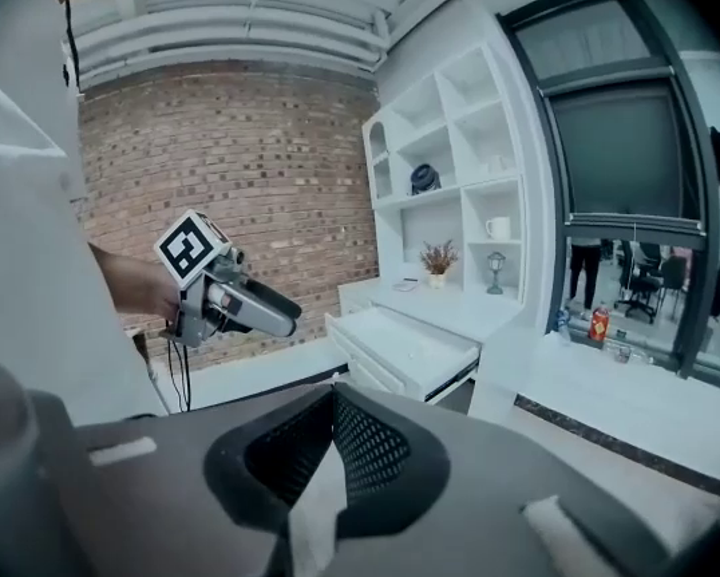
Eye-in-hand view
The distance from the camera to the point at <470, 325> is 25 inches.
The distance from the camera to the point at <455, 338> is 27 inches.
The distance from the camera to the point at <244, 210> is 43 inches.
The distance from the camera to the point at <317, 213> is 53 inches.
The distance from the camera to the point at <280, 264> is 50 inches.
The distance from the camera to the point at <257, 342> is 50 inches.
